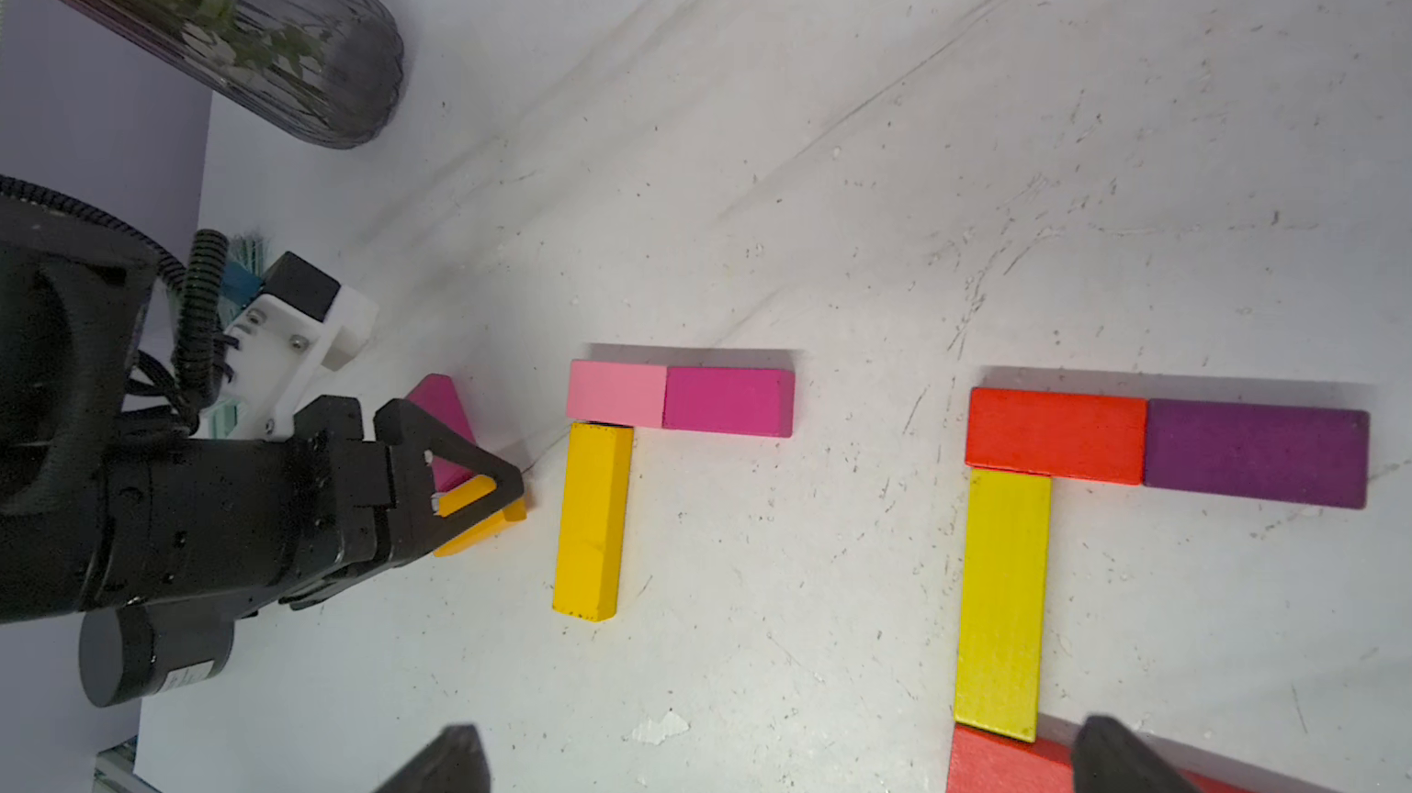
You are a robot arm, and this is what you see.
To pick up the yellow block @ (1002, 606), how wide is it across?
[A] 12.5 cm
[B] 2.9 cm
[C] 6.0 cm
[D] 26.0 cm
B
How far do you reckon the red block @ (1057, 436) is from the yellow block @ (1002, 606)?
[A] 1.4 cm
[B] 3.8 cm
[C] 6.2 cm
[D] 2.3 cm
C
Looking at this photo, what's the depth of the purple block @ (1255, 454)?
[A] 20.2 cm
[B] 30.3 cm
A
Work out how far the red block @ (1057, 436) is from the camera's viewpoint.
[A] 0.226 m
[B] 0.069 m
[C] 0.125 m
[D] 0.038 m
A
